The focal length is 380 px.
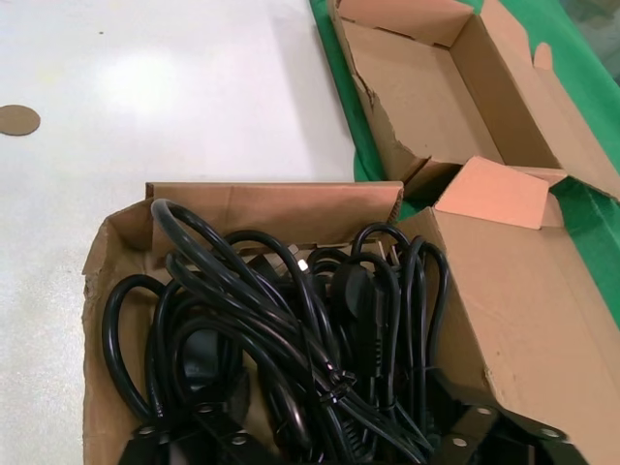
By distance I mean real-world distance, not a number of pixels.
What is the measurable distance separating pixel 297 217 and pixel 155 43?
21.1 centimetres

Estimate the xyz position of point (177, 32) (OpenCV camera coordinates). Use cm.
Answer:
(-12.1, -18.3, 33.9)

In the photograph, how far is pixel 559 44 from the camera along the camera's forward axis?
2.138 ft

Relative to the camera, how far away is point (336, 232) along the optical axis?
27.9 centimetres

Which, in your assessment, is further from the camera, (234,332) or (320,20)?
(320,20)

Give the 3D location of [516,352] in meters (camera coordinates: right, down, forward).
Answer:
(0.149, 0.085, 0.273)

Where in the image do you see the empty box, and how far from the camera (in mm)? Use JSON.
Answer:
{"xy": [418, 87], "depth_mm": 429}

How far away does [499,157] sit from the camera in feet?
1.409

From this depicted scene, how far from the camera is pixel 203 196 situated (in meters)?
0.213

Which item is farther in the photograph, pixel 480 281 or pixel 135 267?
pixel 480 281

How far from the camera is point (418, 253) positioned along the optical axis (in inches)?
9.80

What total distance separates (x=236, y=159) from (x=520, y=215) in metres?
0.269

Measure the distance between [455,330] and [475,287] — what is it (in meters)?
0.041

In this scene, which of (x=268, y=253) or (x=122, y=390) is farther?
(x=268, y=253)

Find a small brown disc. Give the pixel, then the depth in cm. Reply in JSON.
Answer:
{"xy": [16, 119], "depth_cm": 24.8}

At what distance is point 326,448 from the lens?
6.92 inches

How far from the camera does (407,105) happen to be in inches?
16.00

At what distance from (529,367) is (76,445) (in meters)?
0.289

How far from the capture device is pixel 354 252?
0.259m
